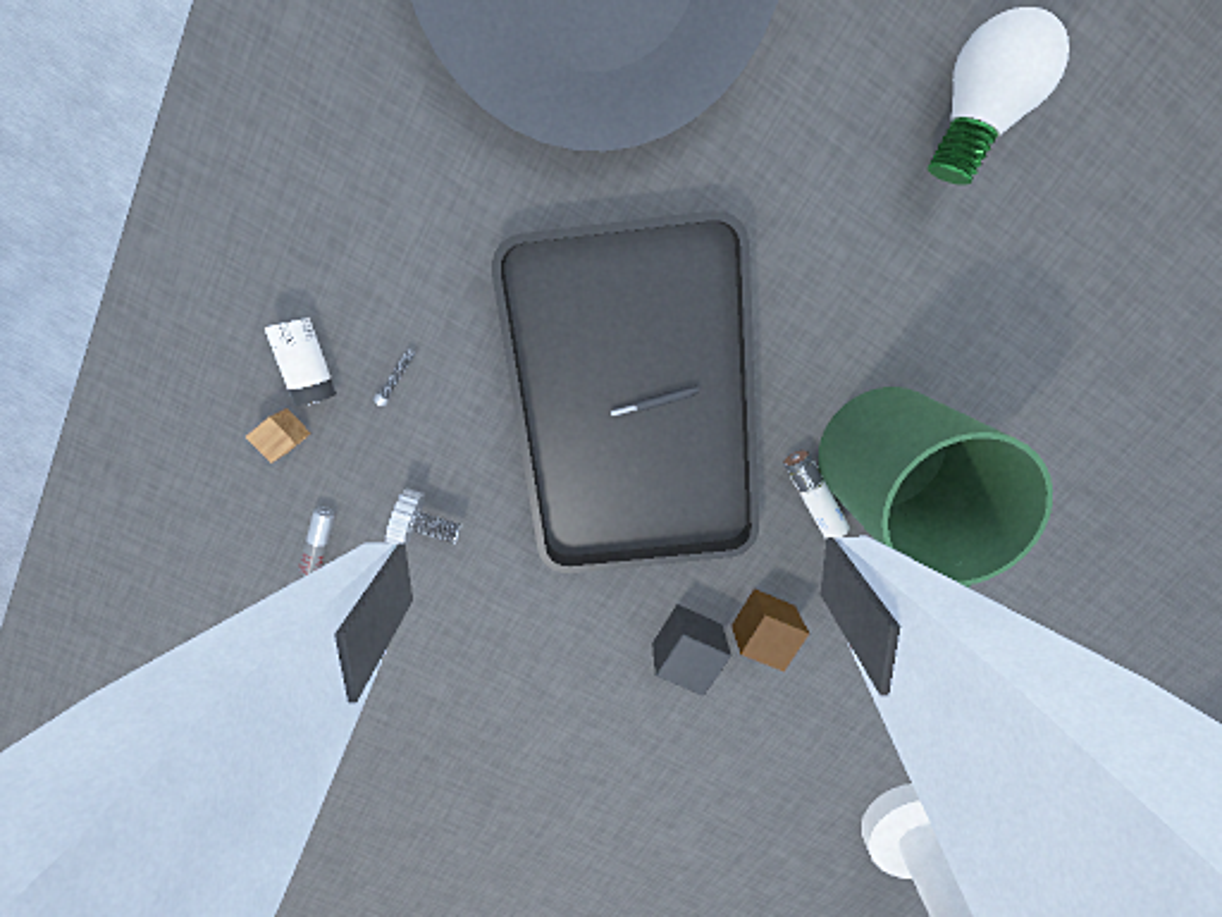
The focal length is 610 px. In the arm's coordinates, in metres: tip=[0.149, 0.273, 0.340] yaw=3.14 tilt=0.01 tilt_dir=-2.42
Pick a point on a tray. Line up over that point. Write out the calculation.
Tray: at (621, 349)
Going straight down, the gripper lands at: (610, 349)
Error right in the picture ≈ 0.007 m
Error up in the picture ≈ -0.001 m
Picture right, in the arm's axes = (cos(yaw), sin(yaw)) = (cos(3.14), sin(3.14)) = (-1.000, 0.002)
Picture up, in the arm's axes = (-sin(yaw), cos(yaw)) = (-0.002, -1.000)
Move = error right * picture right + error up * picture up = 0.007 * (-1.000, 0.002) + (-0.001) * (-0.002, -1.000) = (-0.007, 0.001) m
New position = tip + move = (0.149, 0.273) + (-0.007, 0.001) = (0.142, 0.274) m
Distance to move = sqrt((-0.007)^2 + 0.001^2) = 0.007 m
Lined up to begin with (within 0.02 m)? 0.007 < 0.02, so yes
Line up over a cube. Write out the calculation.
Cube: at (690, 650)
Going straight down, the gripper lands at: (610, 349)
Error right in the picture ≈ 0.052 m
Error up in the picture ≈ -0.205 m
Picture right, in the arm's axes = (cos(yaw), sin(yaw)) = (cos(3.14), sin(3.14)) = (-1.000, 0.002)
Picture up, in the arm's axes = (-sin(yaw), cos(yaw)) = (-0.002, -1.000)
Move = error right * picture right + error up * picture up = 0.052 * (-1.000, 0.002) + (-0.205) * (-0.002, -1.000) = (-0.052, 0.205) m
New position = tip + move = (0.149, 0.273) + (-0.052, 0.205) = (0.097, 0.478) m
Distance to move = sqrt((-0.052)^2 + 0.205^2) = 0.211 m
Lined up to begin with (within 0.02 m)? 0.211 >= 0.02, so no
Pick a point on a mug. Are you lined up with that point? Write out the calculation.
Mug: at (948, 495)
Going straight down, the gripper lands at: (610, 349)
Error right in the picture ≈ 0.220 m
Error up in the picture ≈ -0.096 m
Picture right, in the arm's axes = (cos(yaw), sin(yaw)) = (cos(3.14), sin(3.14)) = (-1.000, 0.002)
Picture up, in the arm's axes = (-sin(yaw), cos(yaw)) = (-0.002, -1.000)
Move = error right * picture right + error up * picture up = 0.220 * (-1.000, 0.002) + (-0.096) * (-0.002, -1.000) = (-0.220, 0.096) m
New position = tip + move = (0.149, 0.273) + (-0.220, 0.096) = (-0.071, 0.369) m
Distance to move = sqrt((-0.220)^2 + 0.096^2) = 0.240 m
Lined up (within 0.02 m)? 0.240 >= 0.02, so no
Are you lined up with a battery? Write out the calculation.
Battery: at (817, 495)
Going straight down, the gripper lands at: (610, 349)
Error right in the picture ≈ 0.137 m
Error up in the picture ≈ -0.099 m
Picture right, in the arm's axes = (cos(yaw), sin(yaw)) = (cos(3.14), sin(3.14)) = (-1.000, 0.002)
Picture up, in the arm's axes = (-sin(yaw), cos(yaw)) = (-0.002, -1.000)
Move = error right * picture right + error up * picture up = 0.137 * (-1.000, 0.002) + (-0.099) * (-0.002, -1.000) = (-0.137, 0.099) m
New position = tip + move = (0.149, 0.273) + (-0.137, 0.099) = (0.012, 0.372) m
Distance to move = sqrt((-0.137)^2 + 0.099^2) = 0.169 m
Lined up (within 0.02 m)? 0.169 >= 0.02, so no
